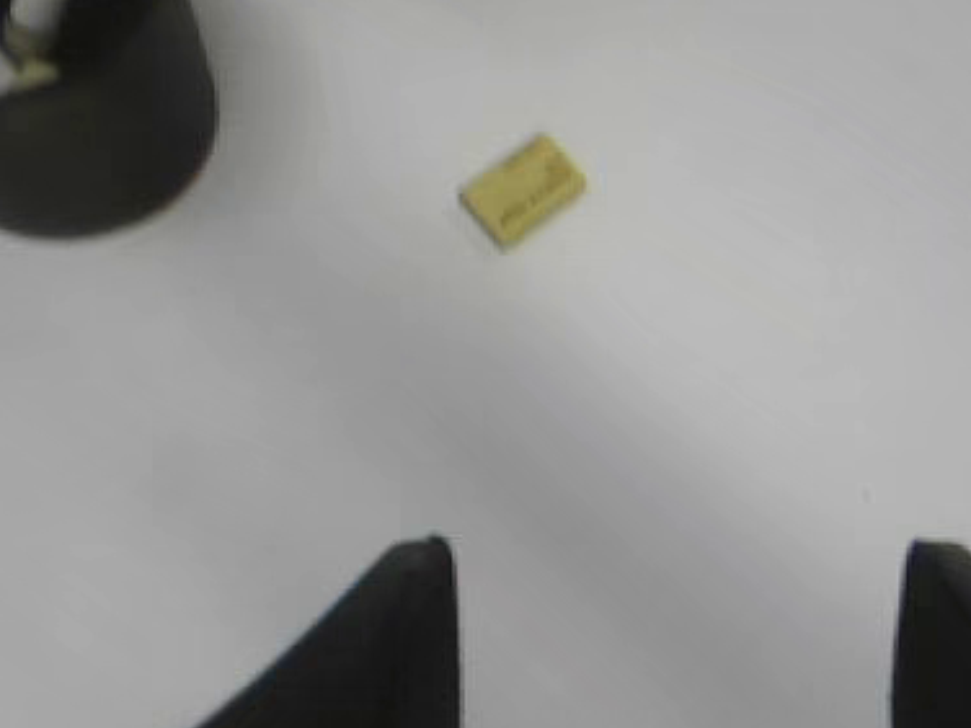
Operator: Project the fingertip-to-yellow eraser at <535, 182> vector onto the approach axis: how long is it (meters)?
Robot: 0.256
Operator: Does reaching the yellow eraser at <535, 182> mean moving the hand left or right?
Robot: left
